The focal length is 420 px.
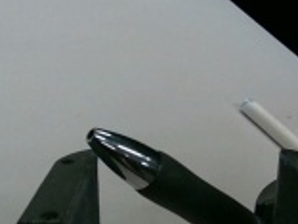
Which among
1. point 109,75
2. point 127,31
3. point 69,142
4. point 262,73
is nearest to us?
point 69,142

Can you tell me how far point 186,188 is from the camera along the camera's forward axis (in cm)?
9.9

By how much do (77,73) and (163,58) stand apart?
3.73 inches

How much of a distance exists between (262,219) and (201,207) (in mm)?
29

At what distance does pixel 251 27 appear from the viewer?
52.2cm

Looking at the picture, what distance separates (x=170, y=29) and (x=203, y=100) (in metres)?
0.104

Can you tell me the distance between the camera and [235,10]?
54.9 centimetres

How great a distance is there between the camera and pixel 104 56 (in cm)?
31.2

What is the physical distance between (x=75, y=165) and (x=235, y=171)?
0.652 ft

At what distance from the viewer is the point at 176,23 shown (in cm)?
42.2

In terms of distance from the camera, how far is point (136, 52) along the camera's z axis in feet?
1.115

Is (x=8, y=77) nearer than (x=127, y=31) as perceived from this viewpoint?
Yes

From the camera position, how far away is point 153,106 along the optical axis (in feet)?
0.956

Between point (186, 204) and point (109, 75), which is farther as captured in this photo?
point (109, 75)

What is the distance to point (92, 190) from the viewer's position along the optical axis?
0.298ft

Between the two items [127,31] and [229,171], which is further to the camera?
[127,31]

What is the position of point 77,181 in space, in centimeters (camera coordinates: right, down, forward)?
(-1.5, 1.4, 8.6)

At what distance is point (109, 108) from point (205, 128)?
7.3 centimetres

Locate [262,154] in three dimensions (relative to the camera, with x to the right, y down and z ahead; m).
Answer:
(0.084, 0.031, 0.304)

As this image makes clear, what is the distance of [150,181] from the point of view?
93 mm

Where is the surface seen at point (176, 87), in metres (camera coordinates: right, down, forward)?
(0.022, -0.019, 0.326)

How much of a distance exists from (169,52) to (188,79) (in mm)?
35

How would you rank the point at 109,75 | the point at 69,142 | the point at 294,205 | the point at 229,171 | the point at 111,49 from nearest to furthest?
the point at 294,205
the point at 69,142
the point at 229,171
the point at 109,75
the point at 111,49
